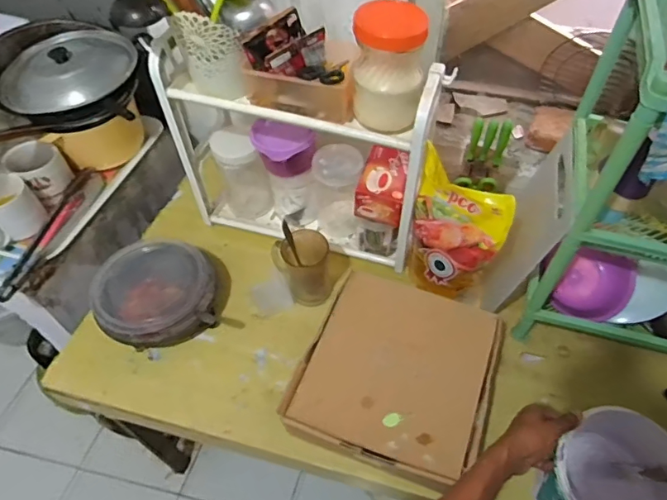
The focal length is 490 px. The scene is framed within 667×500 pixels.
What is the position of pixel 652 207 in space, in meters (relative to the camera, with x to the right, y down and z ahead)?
(0.466, -0.062, 0.655)

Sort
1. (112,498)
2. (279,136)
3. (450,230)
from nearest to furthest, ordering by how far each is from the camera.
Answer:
(450,230)
(279,136)
(112,498)

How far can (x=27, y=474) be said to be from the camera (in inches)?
59.16

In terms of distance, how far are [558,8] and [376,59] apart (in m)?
1.06

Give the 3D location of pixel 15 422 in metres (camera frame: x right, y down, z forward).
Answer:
(-0.909, 0.497, 1.585)

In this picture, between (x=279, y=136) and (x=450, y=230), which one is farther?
(x=279, y=136)

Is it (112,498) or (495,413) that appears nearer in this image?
(495,413)

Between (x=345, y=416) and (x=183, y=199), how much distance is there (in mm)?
570

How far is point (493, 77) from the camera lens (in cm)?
95.3

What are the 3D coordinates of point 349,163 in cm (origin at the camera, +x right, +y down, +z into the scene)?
(3.1, -15.2, 84.3)

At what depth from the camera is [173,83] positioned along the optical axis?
76.7cm

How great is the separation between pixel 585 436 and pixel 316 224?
23.68 inches

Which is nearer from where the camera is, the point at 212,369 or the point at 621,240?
the point at 621,240

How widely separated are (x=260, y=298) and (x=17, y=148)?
521mm

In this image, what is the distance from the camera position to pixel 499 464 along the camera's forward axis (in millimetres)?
521

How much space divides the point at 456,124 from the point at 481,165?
6.51 inches

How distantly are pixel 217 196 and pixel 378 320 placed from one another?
1.366 ft

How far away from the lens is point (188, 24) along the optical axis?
659mm

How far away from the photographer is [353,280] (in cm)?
81.8

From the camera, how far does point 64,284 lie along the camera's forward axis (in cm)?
95.1

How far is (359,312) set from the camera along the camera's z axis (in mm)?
790

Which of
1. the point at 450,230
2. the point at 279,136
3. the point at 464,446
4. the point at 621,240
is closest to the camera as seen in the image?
the point at 621,240

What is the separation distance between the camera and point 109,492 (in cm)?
143.8
